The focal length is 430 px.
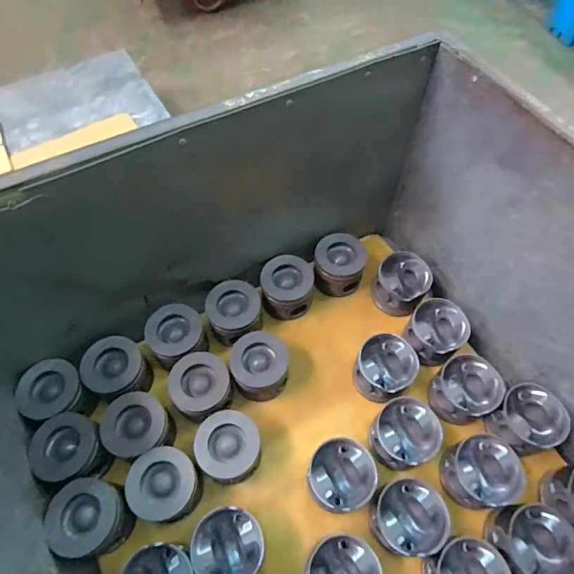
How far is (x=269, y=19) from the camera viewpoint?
179.8cm

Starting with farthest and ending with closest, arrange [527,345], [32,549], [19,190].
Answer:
[527,345] → [32,549] → [19,190]

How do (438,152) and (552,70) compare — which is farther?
(552,70)

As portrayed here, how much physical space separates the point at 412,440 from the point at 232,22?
203.7 cm

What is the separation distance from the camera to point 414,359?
2.133 feet

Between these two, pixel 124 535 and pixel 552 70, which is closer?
pixel 124 535

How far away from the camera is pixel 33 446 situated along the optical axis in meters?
0.589

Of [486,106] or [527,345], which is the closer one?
[486,106]

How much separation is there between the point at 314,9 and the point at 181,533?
6.404ft

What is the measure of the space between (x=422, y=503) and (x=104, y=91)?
127.3 centimetres

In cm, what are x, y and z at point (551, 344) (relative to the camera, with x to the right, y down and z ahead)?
(36.9, 8.0, 60.1)

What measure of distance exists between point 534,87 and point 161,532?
1840 mm

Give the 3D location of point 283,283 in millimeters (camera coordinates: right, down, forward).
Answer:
(-7, -7, 726)

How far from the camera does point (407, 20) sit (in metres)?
1.788

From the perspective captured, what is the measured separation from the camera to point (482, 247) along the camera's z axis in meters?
0.651

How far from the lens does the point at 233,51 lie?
165.3cm

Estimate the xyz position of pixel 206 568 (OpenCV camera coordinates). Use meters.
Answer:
(-0.097, 0.341, 0.521)

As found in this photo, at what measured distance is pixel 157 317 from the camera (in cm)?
69.3

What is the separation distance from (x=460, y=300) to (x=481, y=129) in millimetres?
307

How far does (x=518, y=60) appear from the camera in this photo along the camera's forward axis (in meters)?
1.679

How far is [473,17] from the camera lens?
178.0cm

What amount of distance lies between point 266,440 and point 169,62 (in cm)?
172.0

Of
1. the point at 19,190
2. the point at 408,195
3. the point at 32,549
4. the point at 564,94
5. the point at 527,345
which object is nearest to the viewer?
the point at 19,190
